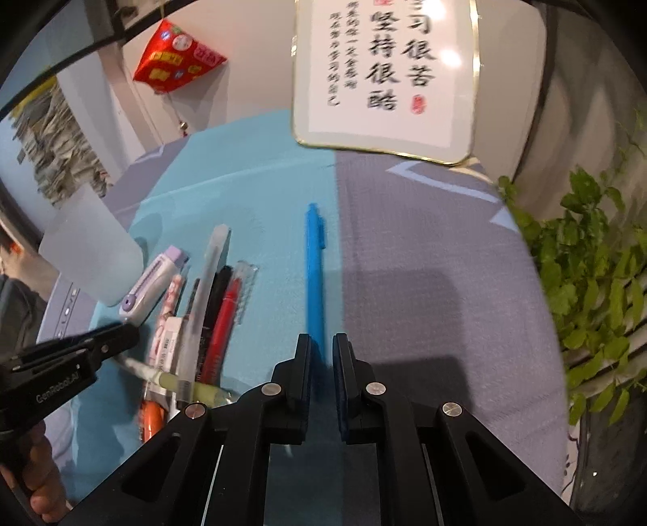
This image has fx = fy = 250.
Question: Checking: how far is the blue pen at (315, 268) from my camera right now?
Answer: Around 0.161 m

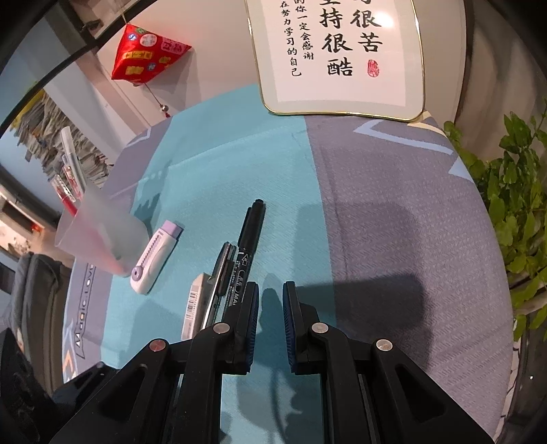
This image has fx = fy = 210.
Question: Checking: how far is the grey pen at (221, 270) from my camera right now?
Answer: Around 0.153 m

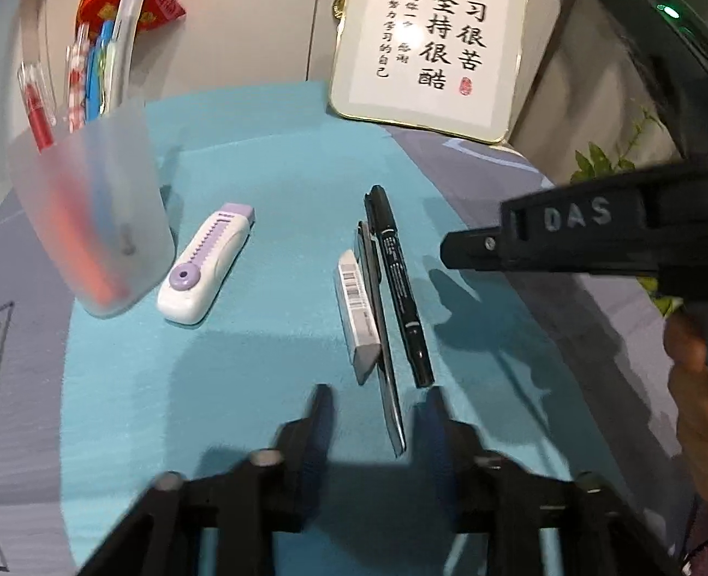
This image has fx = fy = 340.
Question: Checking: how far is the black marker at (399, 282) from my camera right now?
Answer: Around 0.165 m

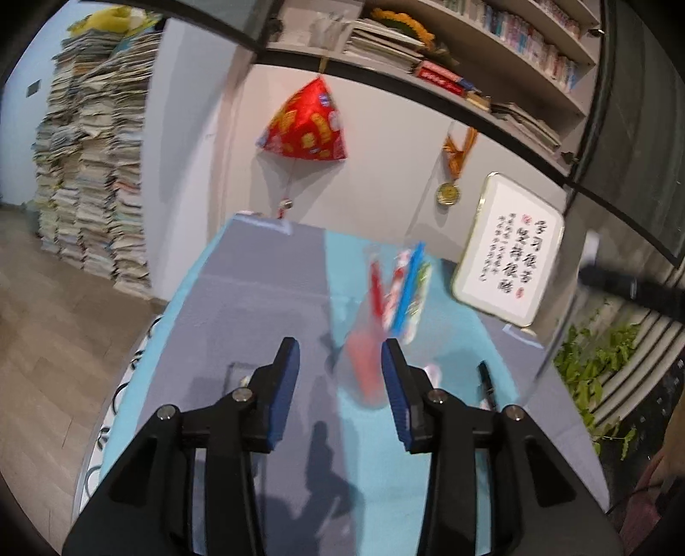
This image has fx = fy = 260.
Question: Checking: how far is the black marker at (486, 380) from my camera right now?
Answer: Around 0.273 m

